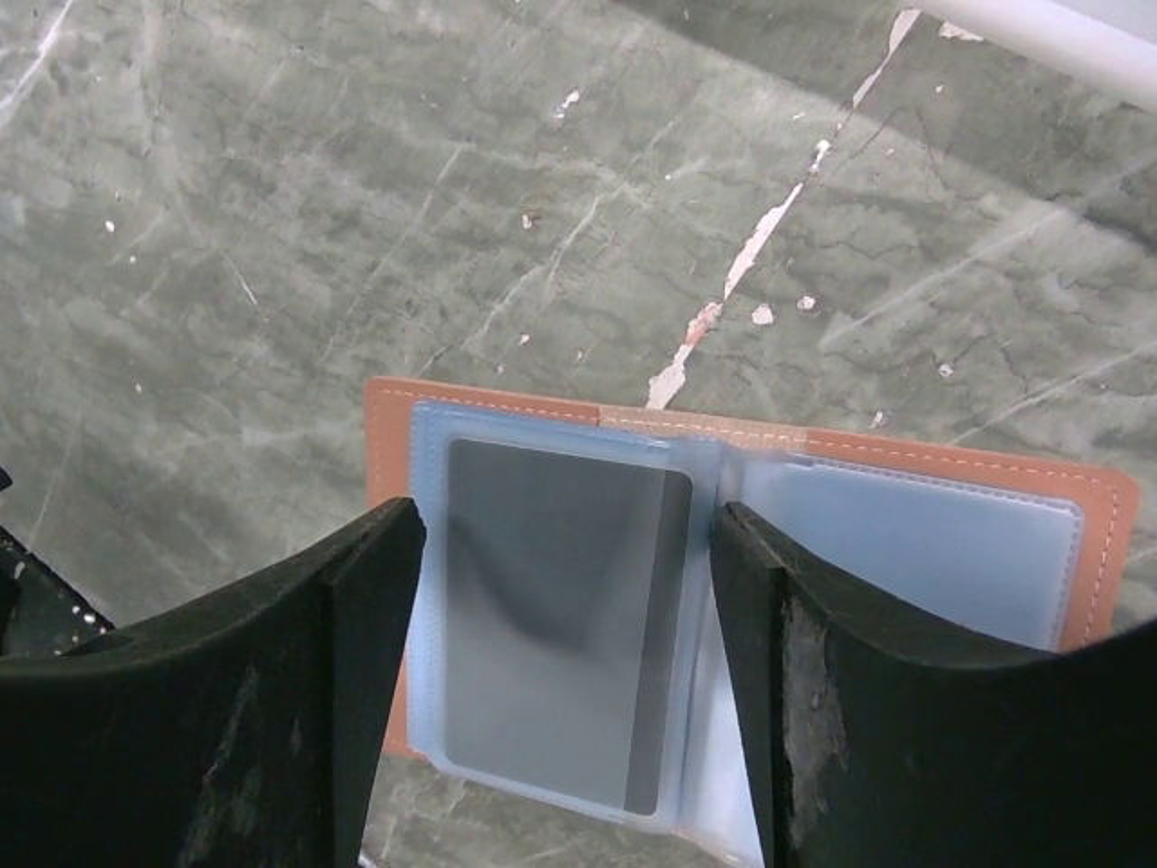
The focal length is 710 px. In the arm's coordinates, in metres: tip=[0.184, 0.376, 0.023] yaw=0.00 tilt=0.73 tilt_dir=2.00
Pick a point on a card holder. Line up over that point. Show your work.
Card holder: pixel (568, 686)
Where the gripper would land: (585, 501)
Offset right in the image ~ -0.004 m
Offset up in the image ~ -0.045 m
Image right, in the arm's axes = (cos(yaw), sin(yaw)) = (cos(0.00), sin(0.00)) = (1.000, 0.000)
Image up, in the arm's axes = (-sin(yaw), cos(yaw)) = (0.000, 1.000)
Move = offset right * image right + offset up * image up = -0.004 * (1.000, 0.000) + (-0.045) * (0.000, 1.000) = (-0.004, -0.045) m
Target = tip + move = (0.184, 0.376) + (-0.004, -0.045) = (0.180, 0.331) m
Length of the move = sqrt((-0.004)**2 + (-0.045)**2) = 0.045 m
Lined up already (within 0.02 m)? 0.045 >= 0.02, so no
